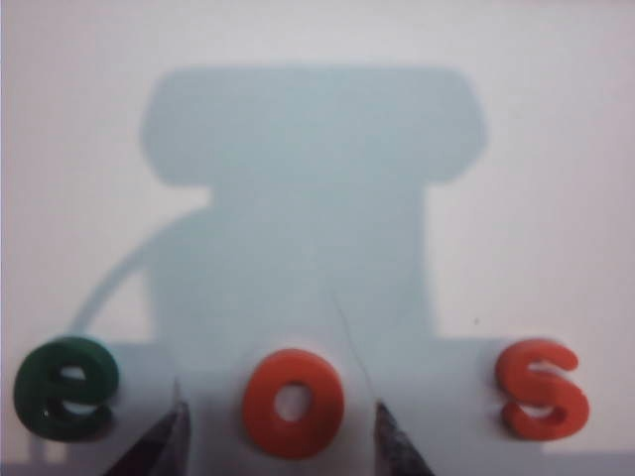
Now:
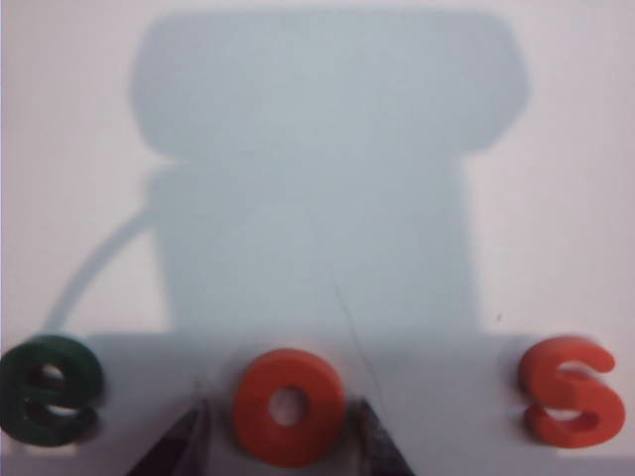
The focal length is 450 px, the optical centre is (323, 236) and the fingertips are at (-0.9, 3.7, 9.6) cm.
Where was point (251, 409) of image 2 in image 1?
[260, 403]
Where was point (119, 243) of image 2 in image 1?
[140, 261]
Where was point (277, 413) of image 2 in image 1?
[283, 407]
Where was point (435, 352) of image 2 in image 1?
[422, 354]
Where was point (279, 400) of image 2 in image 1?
[285, 395]
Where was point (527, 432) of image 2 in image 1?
[504, 427]
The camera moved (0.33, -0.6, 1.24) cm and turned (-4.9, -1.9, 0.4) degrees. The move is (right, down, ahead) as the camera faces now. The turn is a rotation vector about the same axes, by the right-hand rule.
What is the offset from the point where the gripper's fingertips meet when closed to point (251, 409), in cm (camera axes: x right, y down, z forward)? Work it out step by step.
Match in image 1: (260, 403)
Lens distortion: small
Corrected for the turn = (260, 403) rotated by (4.9, 1.9, -0.4) degrees = (278, 360)
Disparity in y = 360 − 409 = -49 px
Pixels from centre = 360 − 236 = 124 px
Depth = (focal length × move down − pixels from centre × move ahead) / disparity = (450 × (-0.6) − 124 × 1.24) / (-49) = (-270 − 153.76) / (-49) = -423.76 / (-49) = 8.6 cm
Right of the camera = (x − centre x) × depth / focal length = (251 − 323) × 8.6 / 450 = -1.4 cm
Down from the camera = (y − centre y) × depth / focal length = (409 − 236) × 8.6 / 450 = 3.3 cm
Offset = (right, down, depth) − fingertips = (-1.4, 3.3, 8.6) − (-0.9, 3.7, 9.6) = (-0.5, -0.4, -1.0) cm
Would the fingertips close on that exact spot? yes
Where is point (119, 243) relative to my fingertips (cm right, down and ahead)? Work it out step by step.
Match in image 1: (140, 261)
Lens distortion: small
Corrected for the turn = (140, 261) rotated by (4.9, 1.9, -0.4) degrees = (157, 224)
Disparity in x = 157 − 119 = 38 px
Pixels from centre = 157 − 323 = -166 px
Depth = (focal length × move right − pixels from centre × move ahead) / disparity = (450 × 0.33 − (-166) × 1.24) / 38 = (148.5 − (-205.84)) / 38 = 354.34 / 38 = 9.3 cm
Right of the camera = (x − centre x) × depth / focal length = (119 − 323) × 9.3 / 450 = -4.2 cm
Down from the camera = (y − centre y) × depth / focal length = (243 − 236) × 9.3 / 450 = 0.1 cm
Offset = (right, down, depth) − fingertips = (-4.2, 0.1, 9.3) − (-0.9, 3.7, 9.6) = (-3.3, -3.6, -0.3) cm
Would the fingertips close on that exact spot? no
